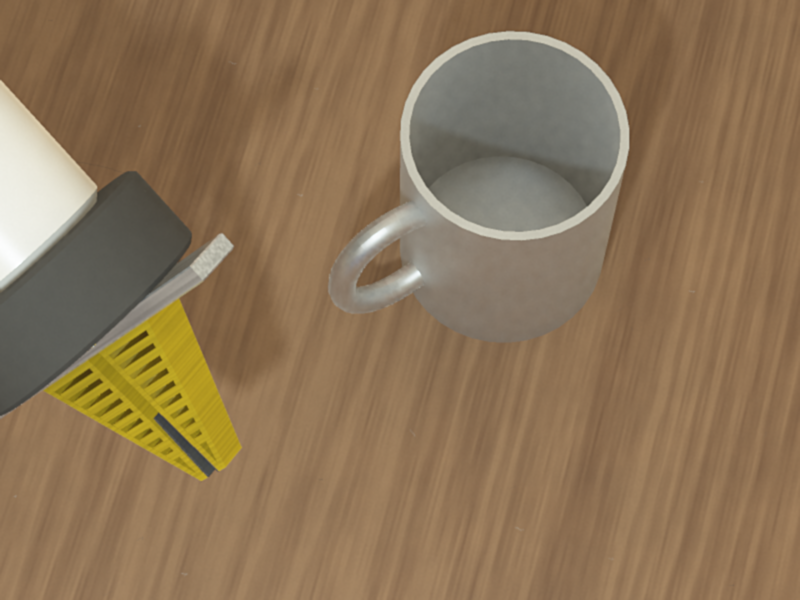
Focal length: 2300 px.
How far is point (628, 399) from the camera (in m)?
0.864
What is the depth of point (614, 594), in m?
0.838
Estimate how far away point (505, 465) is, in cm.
85.5
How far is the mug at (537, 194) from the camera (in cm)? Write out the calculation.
Physical size ≈ 7.8 cm
Endpoints: (400, 163), (614, 212)
Size in the image = √((614 − 400)² + (212 − 163)²) = 220 px
Distance from the camera = focal length × physical size / size in the image = 2300 × 7.8 / 220 = 81.5 cm
